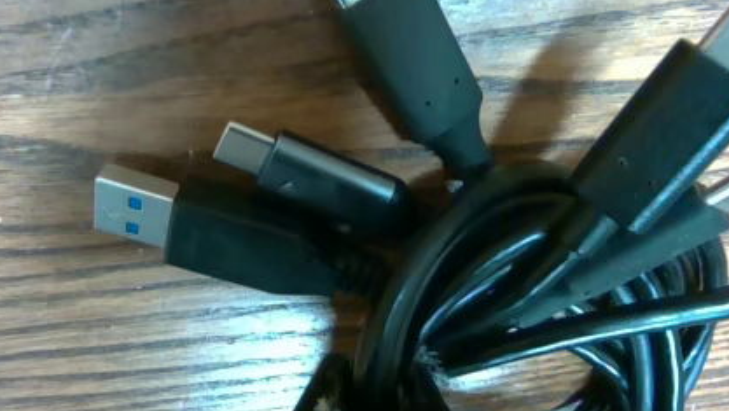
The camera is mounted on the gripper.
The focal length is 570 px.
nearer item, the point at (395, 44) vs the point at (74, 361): the point at (395, 44)
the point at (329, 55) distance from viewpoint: 3.6 inches
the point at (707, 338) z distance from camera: 4.2 inches
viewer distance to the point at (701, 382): 4.8 inches
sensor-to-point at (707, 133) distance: 3.0 inches
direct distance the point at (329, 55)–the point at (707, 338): 3.5 inches
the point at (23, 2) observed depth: 3.4 inches
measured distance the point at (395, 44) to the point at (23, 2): 2.2 inches
